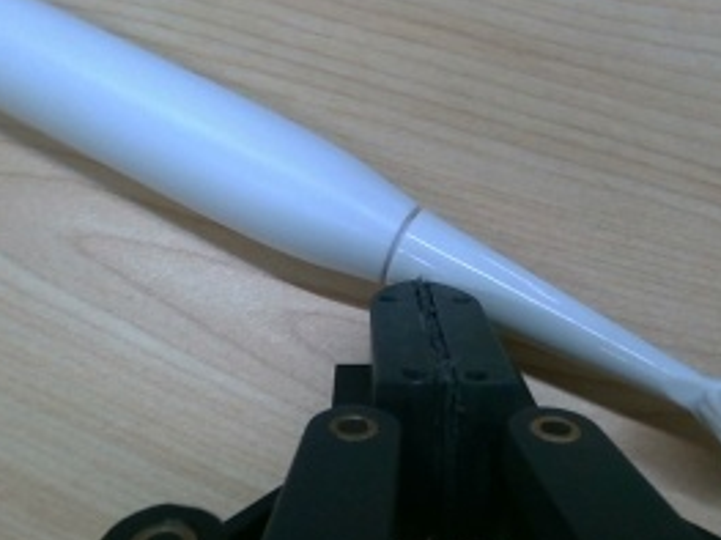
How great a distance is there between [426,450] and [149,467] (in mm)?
63

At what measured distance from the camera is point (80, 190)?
13.4 cm

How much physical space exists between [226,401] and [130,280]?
0.110 ft

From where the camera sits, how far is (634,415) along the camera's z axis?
0.366 ft

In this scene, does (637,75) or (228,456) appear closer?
(228,456)

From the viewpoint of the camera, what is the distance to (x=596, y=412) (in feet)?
0.37

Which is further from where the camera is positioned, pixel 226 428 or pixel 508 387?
pixel 226 428

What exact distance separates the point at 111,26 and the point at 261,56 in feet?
0.13

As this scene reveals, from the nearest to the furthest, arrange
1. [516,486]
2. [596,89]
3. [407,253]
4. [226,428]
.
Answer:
[516,486] → [407,253] → [226,428] → [596,89]

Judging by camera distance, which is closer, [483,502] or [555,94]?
[483,502]

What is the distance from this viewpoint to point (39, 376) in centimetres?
12.0

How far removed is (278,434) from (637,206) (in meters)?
0.09

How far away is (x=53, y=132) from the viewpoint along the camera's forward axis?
127 millimetres

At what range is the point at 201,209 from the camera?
12.2 cm

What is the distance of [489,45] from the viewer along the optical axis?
5.56 inches

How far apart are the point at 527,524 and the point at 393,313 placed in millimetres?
36

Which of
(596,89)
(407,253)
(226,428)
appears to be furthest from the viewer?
(596,89)

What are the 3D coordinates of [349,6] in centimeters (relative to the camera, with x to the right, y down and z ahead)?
(-0.3, -6.4, 14.7)

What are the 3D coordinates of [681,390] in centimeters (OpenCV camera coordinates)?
(4.8, 1.8, 8.7)

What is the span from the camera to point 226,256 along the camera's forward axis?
12.6 centimetres

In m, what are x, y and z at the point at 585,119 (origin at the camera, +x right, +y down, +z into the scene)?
(0.050, -0.034, 0.133)

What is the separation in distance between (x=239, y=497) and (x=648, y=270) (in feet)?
0.30

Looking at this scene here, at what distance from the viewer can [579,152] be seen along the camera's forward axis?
13.0 centimetres
